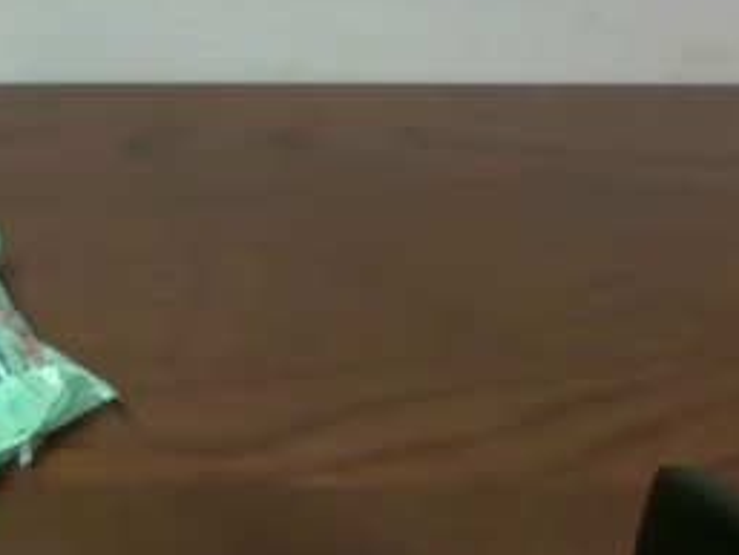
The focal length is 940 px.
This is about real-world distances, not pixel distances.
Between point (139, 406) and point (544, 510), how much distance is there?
14.3 cm

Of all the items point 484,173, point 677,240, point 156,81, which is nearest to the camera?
point 677,240

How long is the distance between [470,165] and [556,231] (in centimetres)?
7.3

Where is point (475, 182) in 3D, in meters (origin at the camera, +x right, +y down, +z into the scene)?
(0.054, -0.052, 0.528)

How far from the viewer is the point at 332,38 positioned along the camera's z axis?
602 mm

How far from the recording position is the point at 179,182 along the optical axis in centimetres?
48.7

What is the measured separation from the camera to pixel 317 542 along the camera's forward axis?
305 mm

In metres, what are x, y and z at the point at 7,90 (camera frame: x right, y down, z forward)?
(-0.228, -0.119, 0.557)

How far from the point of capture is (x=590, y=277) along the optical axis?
1.512 feet

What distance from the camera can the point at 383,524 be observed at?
0.32 metres

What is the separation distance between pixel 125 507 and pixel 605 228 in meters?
0.30

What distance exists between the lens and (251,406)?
13.82 inches

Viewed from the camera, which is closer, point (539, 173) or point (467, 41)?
point (539, 173)

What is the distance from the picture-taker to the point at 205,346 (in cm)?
37.8

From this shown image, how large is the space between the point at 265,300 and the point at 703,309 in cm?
19.0

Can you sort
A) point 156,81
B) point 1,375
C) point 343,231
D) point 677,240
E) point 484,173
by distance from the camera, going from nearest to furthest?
point 1,375, point 343,231, point 677,240, point 484,173, point 156,81

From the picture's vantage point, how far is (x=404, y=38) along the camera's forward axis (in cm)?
61.4

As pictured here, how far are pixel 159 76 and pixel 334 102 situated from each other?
0.11 metres

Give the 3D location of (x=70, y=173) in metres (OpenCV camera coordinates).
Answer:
(-0.159, -0.055, 0.479)

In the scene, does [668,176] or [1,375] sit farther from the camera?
[668,176]

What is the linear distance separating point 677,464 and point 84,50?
406 millimetres

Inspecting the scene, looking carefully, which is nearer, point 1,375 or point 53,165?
point 1,375

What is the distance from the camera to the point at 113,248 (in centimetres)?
42.6
